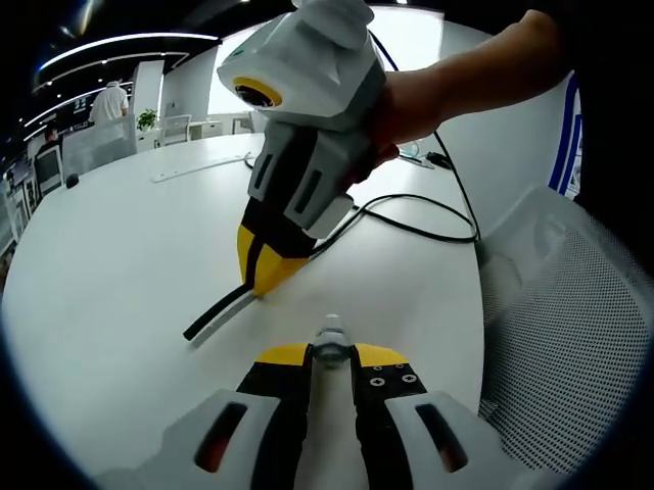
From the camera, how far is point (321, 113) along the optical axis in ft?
0.280

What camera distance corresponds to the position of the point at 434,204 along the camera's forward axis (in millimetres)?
445

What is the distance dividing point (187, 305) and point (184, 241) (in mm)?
92

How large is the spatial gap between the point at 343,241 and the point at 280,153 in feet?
0.443

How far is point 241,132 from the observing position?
9.694ft

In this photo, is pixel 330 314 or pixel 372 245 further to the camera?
pixel 372 245

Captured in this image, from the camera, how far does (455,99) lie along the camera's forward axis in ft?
0.351

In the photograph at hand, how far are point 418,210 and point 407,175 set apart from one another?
352 millimetres

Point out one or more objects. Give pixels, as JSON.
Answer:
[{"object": "small whitish cable gland", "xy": [329, 340]}]

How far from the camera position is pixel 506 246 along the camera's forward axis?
0.861ft

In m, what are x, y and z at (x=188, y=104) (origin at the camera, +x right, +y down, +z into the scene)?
(-3.355, -3.378, 3.427)

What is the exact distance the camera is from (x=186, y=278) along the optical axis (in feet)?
0.505

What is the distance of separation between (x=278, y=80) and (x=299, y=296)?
5.71 inches

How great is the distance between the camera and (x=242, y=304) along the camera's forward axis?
147 mm

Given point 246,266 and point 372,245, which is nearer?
point 246,266

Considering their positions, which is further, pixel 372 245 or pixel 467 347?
pixel 372 245

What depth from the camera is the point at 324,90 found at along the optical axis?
71 mm

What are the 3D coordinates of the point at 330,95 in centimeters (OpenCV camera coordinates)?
(0.0, -6.3, 7.4)
